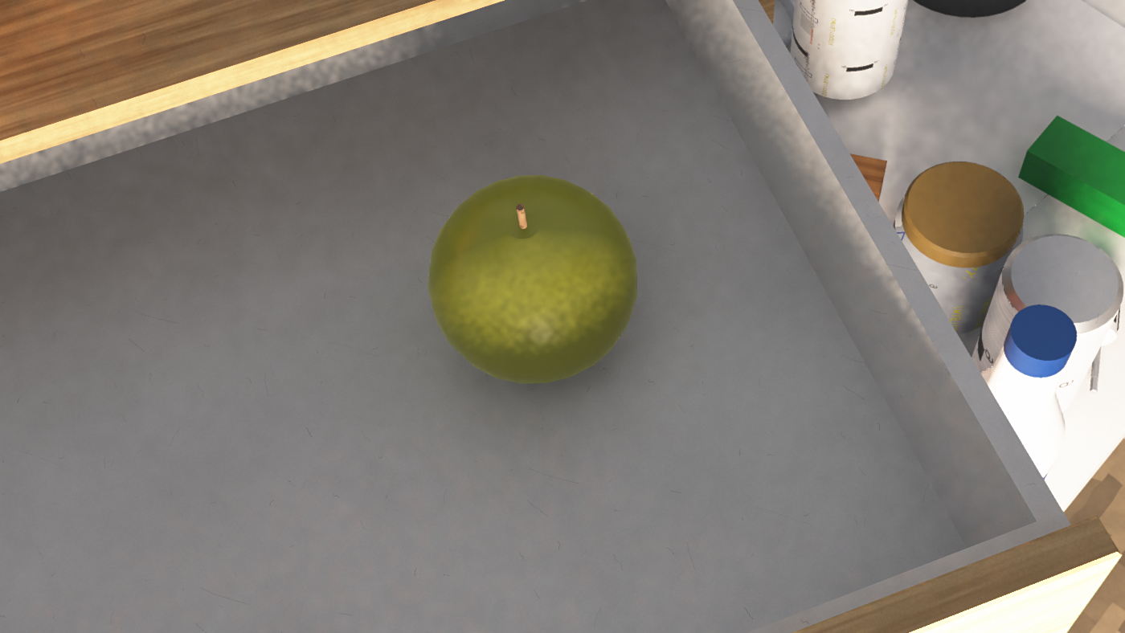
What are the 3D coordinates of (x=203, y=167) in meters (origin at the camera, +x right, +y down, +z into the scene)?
(-0.139, -0.058, 0.554)

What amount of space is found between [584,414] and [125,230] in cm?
19.3

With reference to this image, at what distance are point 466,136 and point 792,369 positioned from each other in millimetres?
158

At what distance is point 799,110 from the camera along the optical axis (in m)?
0.467

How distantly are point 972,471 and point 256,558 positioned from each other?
22.9 cm

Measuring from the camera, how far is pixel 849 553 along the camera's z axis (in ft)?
1.491

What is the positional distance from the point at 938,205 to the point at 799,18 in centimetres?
19.6

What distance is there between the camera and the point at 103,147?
555 mm

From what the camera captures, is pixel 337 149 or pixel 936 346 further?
pixel 337 149

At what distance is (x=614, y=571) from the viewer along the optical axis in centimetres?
45.7

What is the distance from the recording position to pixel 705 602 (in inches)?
17.71

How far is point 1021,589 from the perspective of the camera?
36.5cm

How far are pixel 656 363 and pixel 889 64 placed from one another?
579mm

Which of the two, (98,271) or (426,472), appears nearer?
(426,472)

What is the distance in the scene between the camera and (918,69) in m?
1.034

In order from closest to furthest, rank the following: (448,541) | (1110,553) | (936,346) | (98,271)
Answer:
(1110,553) < (936,346) < (448,541) < (98,271)

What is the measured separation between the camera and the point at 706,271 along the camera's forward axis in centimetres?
51.2

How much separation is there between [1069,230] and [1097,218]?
0.020 metres

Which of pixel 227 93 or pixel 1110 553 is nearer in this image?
pixel 1110 553

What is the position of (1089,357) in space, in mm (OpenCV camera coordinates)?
(303, 23, 820)

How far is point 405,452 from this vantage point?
485 millimetres

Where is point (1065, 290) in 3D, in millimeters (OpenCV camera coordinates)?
(280, -15, 795)

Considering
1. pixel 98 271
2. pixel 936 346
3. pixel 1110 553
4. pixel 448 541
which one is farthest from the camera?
pixel 98 271
